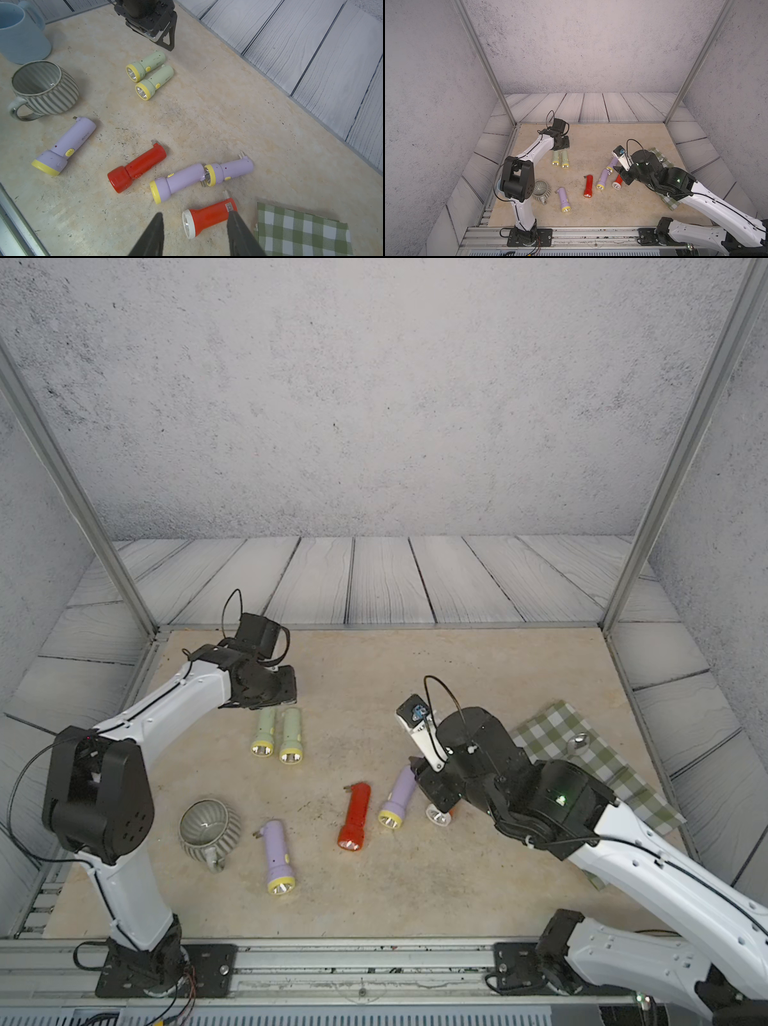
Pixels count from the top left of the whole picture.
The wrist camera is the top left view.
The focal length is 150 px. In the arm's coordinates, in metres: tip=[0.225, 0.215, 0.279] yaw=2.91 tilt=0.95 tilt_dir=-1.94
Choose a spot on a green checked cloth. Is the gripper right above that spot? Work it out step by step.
Green checked cloth: pixel (299, 231)
Where the gripper would land: (174, 213)
Error right in the image ≈ 0.280 m
Error up in the image ≈ -0.031 m
Image right, in the arm's axes = (cos(yaw), sin(yaw)) = (cos(2.91), sin(2.91)) = (-0.973, 0.230)
Image up, in the arm's axes = (-sin(yaw), cos(yaw)) = (-0.230, -0.973)
Move = error right × image right + error up × image up = 0.280 × (-0.973, 0.230) + (-0.031) × (-0.230, -0.973) = (-0.265, 0.095) m
New position = tip + move = (0.225, 0.215) + (-0.265, 0.095) = (-0.040, 0.310) m
Length of the move = √((-0.265)² + 0.095²) = 0.282 m
Lined up (within 0.02 m)? 0.282 ≥ 0.02, so no
